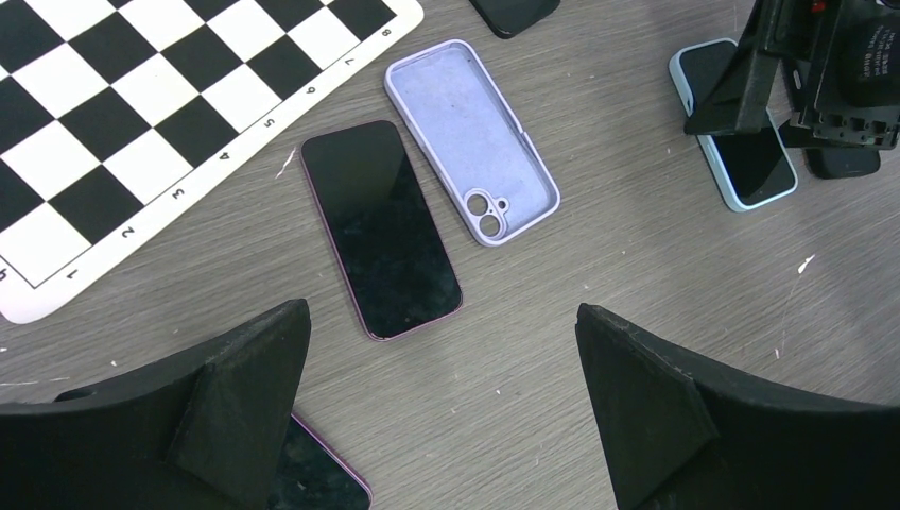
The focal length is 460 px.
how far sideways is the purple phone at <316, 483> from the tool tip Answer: 7.9 cm left
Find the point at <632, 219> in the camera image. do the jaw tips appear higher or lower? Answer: lower
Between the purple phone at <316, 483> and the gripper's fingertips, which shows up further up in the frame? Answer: the gripper's fingertips
